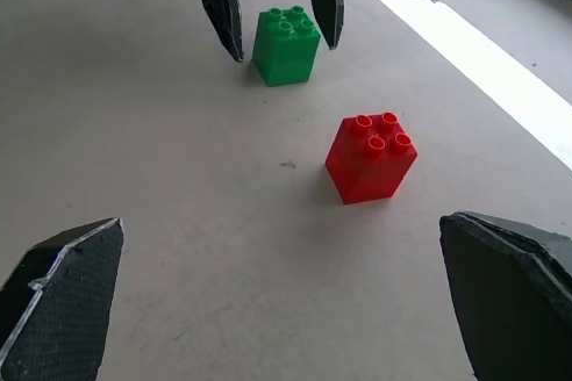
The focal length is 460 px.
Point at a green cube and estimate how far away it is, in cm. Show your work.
Position in the image: (286, 45)
Edge pixels: (280, 83), (292, 8)
Apparent size = √((292 − 280)² + (83 − 8)²) = 76 px
Real size ≈ 4.4 cm
Depth = focal length × real size / apparent size = 460 × 4.4 / 76 = 26.6 cm
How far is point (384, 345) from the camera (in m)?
0.19
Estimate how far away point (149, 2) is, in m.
0.32
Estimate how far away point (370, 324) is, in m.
0.19
